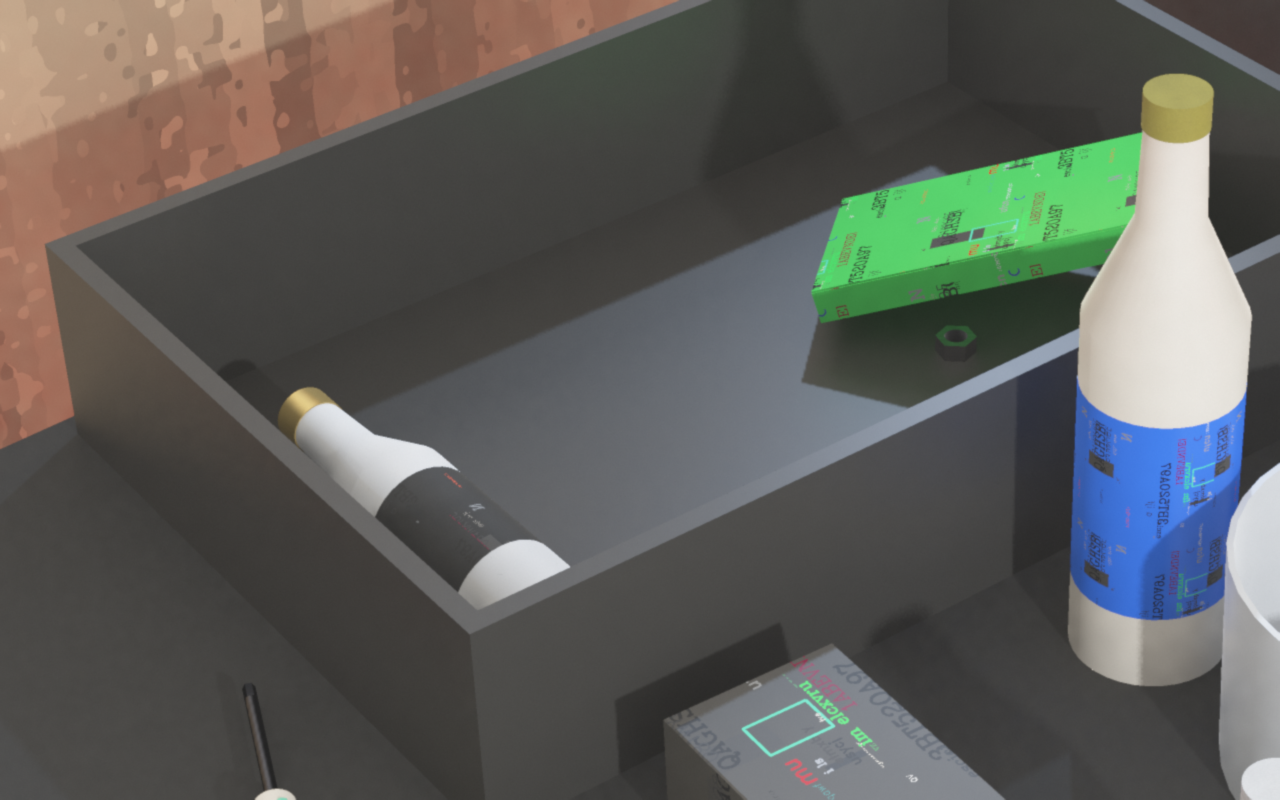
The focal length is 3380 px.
The estimated depth of the book near <978, 229> from the camera is 1.81 m.
In camera coordinates, the bottle near <1159, 416> has a depth of 1.50 m.
Along the camera's viewing axis, pixel <904, 117> is 2.02 m out.
